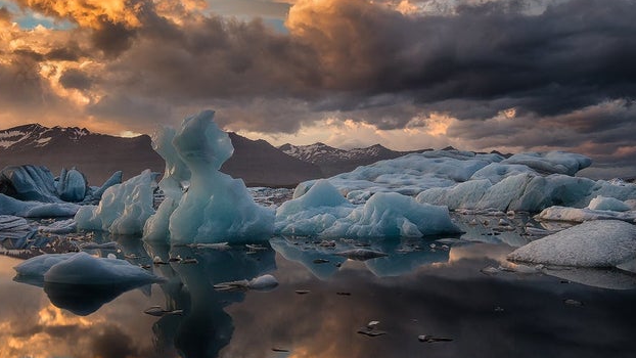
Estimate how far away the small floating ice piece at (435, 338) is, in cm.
486.3
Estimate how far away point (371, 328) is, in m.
5.160
